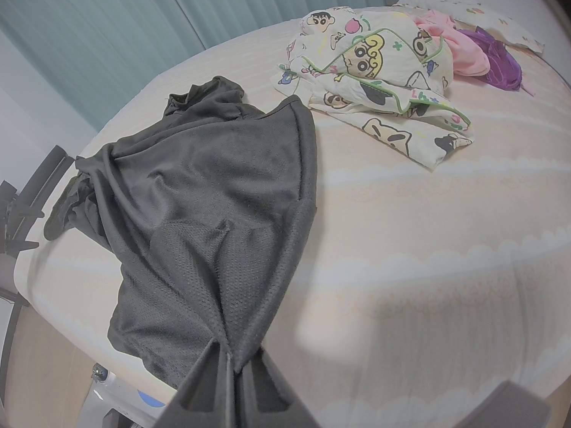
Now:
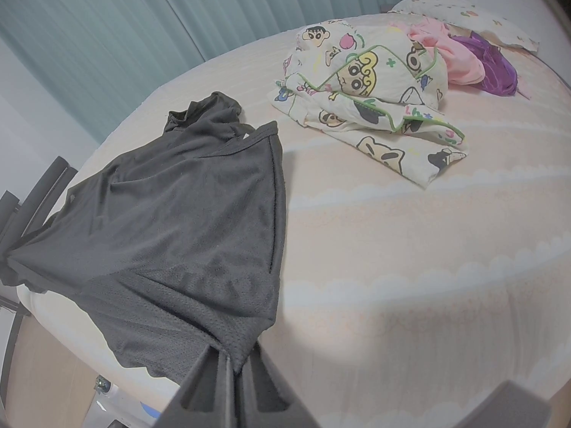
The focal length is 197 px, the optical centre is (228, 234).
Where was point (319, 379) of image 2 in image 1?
[327, 363]
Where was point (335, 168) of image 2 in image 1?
[341, 148]
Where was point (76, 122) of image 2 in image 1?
[74, 111]
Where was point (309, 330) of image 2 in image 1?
[316, 311]
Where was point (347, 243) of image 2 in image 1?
[354, 222]
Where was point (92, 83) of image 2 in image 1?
[91, 72]
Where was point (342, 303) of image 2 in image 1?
[350, 283]
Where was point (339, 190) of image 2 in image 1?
[345, 169]
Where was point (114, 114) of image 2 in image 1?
[112, 102]
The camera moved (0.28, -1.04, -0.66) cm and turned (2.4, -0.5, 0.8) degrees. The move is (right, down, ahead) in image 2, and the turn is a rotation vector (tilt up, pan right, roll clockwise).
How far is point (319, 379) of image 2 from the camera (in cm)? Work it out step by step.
In image 1: (327, 363)
Lens distortion: too large to triangulate
Depth by eye ≈ 8.9 cm
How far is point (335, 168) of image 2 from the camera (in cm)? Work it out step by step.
In image 1: (341, 148)
Lens distortion: too large to triangulate
Depth by eye ≈ 15.7 cm
